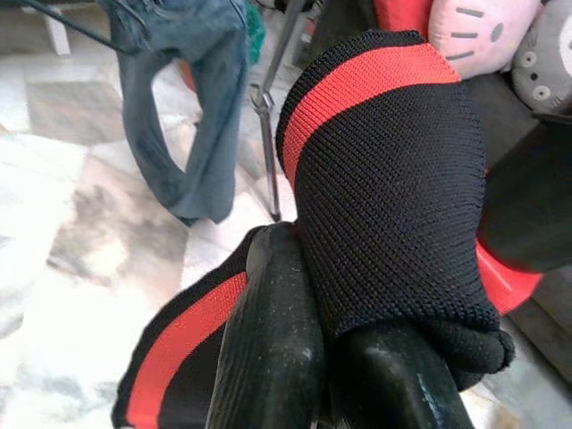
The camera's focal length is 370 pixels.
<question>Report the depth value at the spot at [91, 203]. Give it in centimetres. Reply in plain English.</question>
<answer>Looking through the camera, the spot at [91, 203] is about 96.6 cm away.</answer>
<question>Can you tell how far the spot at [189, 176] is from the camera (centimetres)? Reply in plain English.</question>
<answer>The camera is separated from the spot at [189, 176] by 68.5 cm.</answer>
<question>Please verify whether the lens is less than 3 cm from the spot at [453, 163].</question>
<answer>no</answer>
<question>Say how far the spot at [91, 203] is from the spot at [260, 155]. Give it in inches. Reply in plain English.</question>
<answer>The estimated distance from the spot at [260, 155] to the spot at [91, 203] is 21.2 in.</answer>
